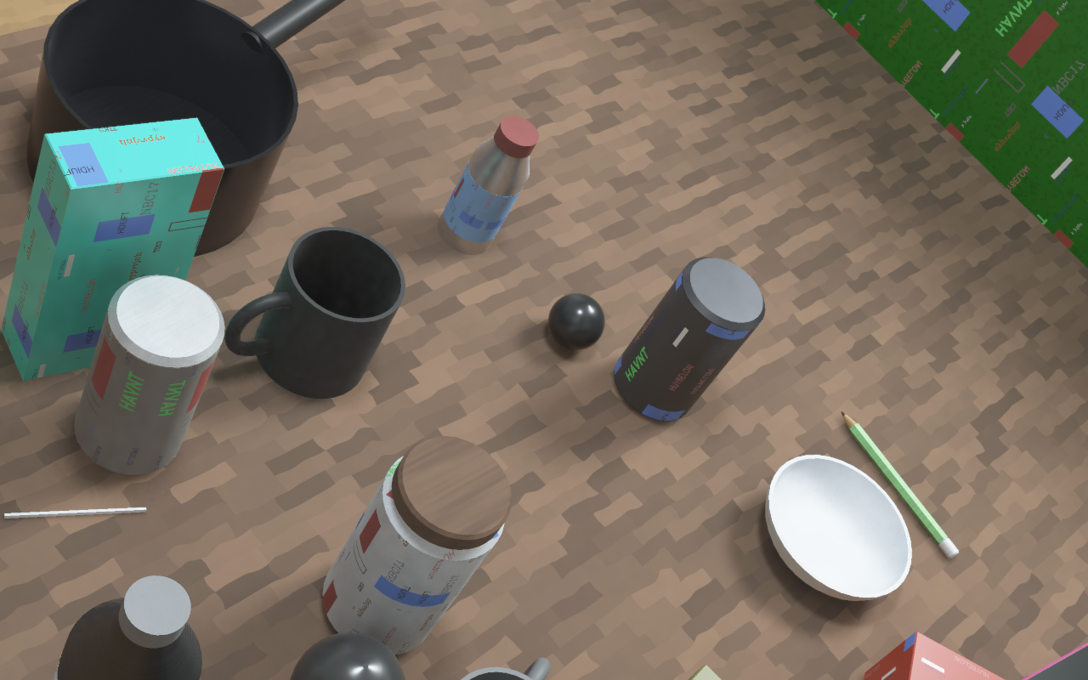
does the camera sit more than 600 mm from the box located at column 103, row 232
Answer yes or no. Yes
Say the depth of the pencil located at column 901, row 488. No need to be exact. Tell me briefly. Around 1178 mm.
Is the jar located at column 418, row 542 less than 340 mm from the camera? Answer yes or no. No
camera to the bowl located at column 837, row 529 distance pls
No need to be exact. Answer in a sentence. The bowl located at column 837, row 529 sits about 1129 mm away.
